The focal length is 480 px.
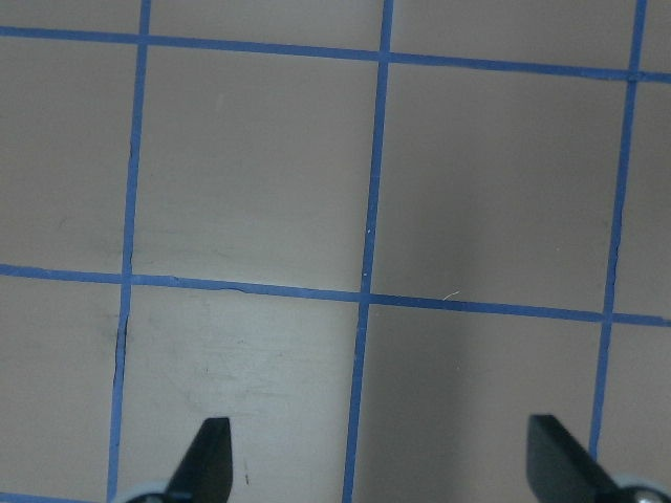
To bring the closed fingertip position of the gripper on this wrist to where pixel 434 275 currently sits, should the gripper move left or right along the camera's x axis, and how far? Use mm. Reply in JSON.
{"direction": "right", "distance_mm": 82}

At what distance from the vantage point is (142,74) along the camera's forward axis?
48.2 centimetres

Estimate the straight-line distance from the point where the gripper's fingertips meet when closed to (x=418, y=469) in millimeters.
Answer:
369

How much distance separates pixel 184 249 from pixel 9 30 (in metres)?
0.282

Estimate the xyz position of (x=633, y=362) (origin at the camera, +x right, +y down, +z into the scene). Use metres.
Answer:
(0.290, 0.110, 0.478)

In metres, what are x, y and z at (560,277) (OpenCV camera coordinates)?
(0.217, 0.026, 0.478)

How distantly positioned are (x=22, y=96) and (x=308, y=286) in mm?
346

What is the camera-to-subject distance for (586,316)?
0.478 m

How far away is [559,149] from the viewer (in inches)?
18.68

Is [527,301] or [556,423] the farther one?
[527,301]

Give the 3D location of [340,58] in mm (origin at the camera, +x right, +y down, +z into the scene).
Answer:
(0, -190, 478)

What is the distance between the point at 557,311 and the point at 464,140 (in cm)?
19.2

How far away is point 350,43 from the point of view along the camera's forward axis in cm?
47.7

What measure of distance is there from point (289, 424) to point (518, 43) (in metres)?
0.440

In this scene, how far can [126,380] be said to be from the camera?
491mm

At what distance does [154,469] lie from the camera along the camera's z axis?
1.616 ft

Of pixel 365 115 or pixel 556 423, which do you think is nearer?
pixel 556 423

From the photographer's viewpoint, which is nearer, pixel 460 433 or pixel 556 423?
pixel 556 423

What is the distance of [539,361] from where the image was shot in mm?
480

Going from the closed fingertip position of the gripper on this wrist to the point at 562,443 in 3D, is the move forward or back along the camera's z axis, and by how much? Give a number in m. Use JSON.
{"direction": "back", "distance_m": 0.035}

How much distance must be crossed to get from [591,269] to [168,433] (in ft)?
1.488

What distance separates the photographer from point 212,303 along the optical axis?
0.487 metres

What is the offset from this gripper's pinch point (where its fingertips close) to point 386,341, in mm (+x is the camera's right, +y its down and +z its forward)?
(34, 32, 323)

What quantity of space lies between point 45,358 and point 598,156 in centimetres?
58.8

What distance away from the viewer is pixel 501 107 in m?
0.475
